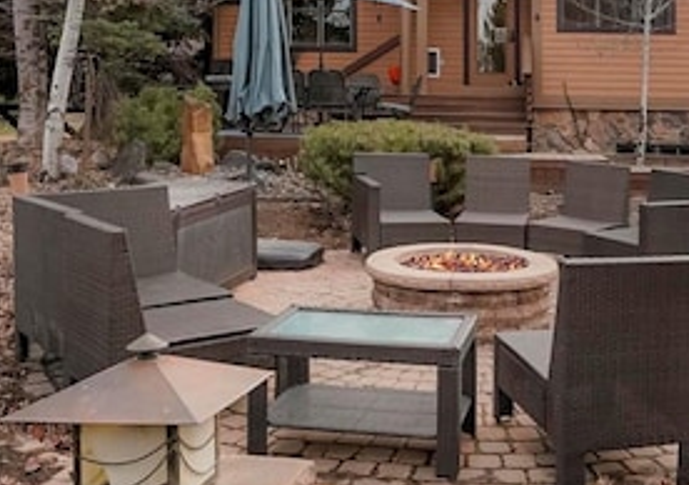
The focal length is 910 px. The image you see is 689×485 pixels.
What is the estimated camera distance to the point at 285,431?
413cm

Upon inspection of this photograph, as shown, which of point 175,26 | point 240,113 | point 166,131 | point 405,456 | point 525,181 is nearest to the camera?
point 405,456

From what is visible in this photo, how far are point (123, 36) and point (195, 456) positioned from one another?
1203cm

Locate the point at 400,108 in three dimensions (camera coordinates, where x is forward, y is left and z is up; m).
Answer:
(14.02, -0.87, 2.09)

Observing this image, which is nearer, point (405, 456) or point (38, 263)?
point (405, 456)

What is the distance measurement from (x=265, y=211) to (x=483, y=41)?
9.16 m

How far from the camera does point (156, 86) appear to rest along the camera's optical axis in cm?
1336

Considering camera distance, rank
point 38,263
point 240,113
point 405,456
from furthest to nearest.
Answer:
1. point 240,113
2. point 38,263
3. point 405,456

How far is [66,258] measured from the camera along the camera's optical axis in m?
4.31

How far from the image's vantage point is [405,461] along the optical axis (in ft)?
12.8

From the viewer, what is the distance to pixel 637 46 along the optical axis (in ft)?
50.5

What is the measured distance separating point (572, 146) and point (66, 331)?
40.5 feet

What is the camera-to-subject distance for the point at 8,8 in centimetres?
1385

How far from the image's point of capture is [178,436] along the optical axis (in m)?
2.06

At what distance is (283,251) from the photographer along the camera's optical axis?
25.6 ft

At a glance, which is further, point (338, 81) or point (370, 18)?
point (370, 18)

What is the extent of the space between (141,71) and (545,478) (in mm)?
12971

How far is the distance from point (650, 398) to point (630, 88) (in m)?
12.9

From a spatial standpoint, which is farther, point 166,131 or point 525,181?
point 166,131

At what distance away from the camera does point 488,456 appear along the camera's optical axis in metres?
3.93

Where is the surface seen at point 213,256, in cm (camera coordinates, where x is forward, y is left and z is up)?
(638, 90, -8)

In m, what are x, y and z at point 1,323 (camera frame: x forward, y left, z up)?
(5.70, 2.08, -0.47)

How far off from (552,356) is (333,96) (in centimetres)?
1056
